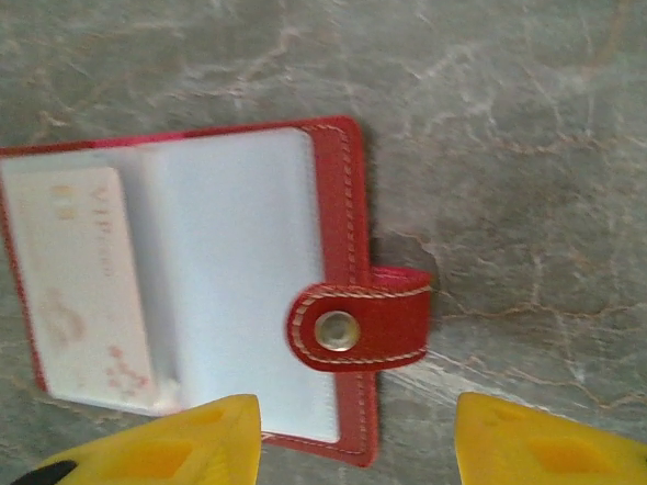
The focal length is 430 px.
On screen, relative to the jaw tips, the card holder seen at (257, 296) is higher.
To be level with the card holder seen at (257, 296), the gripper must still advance 4.6 cm.
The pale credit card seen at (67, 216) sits 12.8 cm from the gripper's fingertips.
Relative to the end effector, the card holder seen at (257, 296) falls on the left.
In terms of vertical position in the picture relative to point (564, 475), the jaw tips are further up.
